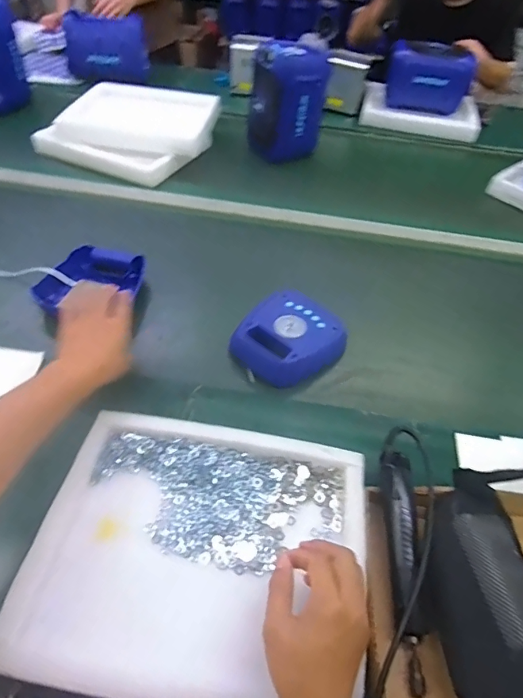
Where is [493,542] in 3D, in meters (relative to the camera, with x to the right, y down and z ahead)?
(0.266, 0.222, 0.522)

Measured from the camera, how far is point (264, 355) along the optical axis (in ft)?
2.35

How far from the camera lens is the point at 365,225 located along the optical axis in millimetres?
1038

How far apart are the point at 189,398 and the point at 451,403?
1.350 ft

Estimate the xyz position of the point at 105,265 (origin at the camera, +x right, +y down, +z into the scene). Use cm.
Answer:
(-28.4, -15.2, 82.6)

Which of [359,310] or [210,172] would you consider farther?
[210,172]

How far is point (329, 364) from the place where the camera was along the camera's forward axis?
75.7 centimetres

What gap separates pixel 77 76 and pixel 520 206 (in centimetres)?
134.7

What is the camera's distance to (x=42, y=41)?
1.48m

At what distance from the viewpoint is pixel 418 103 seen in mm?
1388

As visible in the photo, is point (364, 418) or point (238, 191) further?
point (238, 191)

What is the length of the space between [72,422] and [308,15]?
2.61 metres

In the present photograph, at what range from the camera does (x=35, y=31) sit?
151.7 cm

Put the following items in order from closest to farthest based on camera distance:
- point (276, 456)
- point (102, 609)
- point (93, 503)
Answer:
1. point (102, 609)
2. point (93, 503)
3. point (276, 456)

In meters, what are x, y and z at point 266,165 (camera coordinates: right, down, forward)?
(0.014, -0.530, 1.315)

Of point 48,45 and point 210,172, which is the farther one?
point 48,45

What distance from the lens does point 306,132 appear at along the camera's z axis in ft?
3.90

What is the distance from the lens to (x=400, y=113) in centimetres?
141.0

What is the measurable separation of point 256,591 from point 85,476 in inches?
9.56

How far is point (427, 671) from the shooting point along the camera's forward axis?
1.523 ft

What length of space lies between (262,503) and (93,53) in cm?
148.2

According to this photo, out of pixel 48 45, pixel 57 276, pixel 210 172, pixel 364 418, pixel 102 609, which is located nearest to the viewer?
pixel 102 609

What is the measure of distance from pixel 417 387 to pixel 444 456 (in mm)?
138
